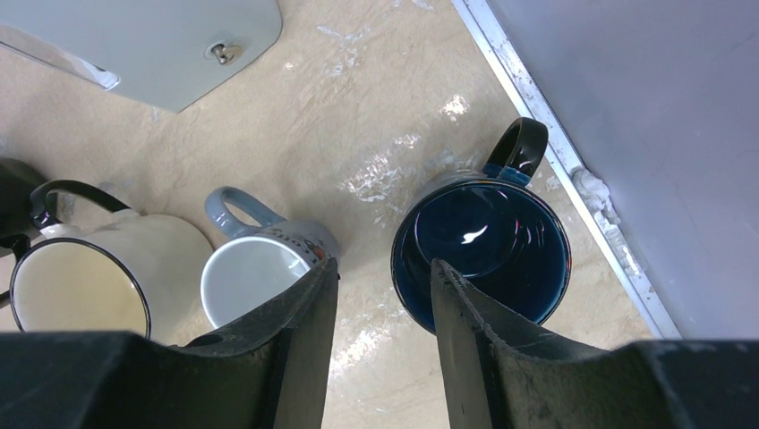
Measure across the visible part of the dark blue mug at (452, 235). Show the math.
Actual size ≈ 8.1 cm
Opposite edges: (393, 247), (555, 216)
Size in pixels = √((555 − 393)² + (247 − 216)²) = 165 px
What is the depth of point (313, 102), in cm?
27.0
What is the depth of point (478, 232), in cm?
27.5
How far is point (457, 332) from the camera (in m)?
0.098
